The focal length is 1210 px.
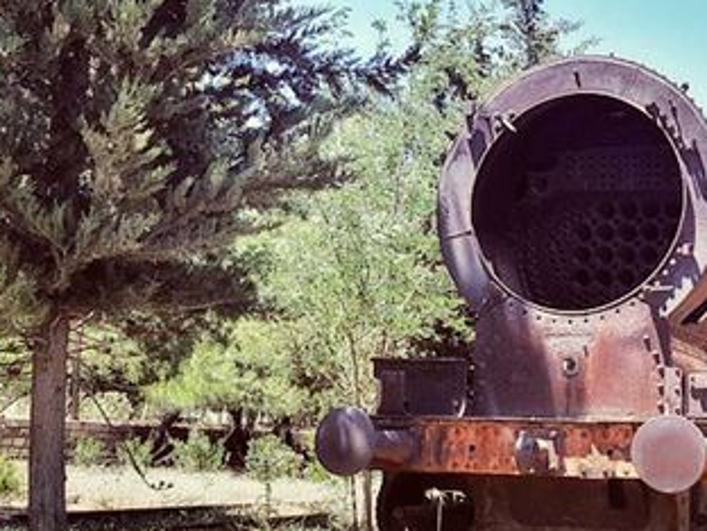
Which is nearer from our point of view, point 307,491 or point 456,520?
point 456,520

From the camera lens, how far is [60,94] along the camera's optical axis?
7.49 metres

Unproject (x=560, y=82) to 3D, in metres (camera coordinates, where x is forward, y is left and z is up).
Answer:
(7.10, -1.23, 1.08)

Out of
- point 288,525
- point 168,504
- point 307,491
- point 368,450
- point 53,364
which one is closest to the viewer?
point 368,450

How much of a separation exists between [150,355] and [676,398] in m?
5.17

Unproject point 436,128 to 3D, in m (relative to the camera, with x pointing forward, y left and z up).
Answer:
(13.51, -0.92, 1.52)

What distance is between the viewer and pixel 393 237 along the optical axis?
1273 centimetres

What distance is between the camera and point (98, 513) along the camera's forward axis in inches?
569

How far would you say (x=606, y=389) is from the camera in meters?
6.68

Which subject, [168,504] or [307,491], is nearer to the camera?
[168,504]

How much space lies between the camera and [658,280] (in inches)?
260

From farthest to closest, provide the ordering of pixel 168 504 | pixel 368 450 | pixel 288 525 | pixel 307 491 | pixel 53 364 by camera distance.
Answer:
pixel 307 491, pixel 168 504, pixel 288 525, pixel 53 364, pixel 368 450

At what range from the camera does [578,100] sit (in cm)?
729

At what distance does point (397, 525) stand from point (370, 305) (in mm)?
5573

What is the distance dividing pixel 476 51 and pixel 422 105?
6.84 ft

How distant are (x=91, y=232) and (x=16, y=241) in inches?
22.4

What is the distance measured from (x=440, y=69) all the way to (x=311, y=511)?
5557 millimetres

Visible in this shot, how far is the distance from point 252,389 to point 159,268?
13.4 meters

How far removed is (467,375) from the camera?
23.9ft

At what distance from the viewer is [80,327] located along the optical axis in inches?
320

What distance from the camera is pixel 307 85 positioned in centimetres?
820

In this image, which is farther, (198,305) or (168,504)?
(168,504)

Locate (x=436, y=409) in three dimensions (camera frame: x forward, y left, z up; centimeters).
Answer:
(726, -50, -86)
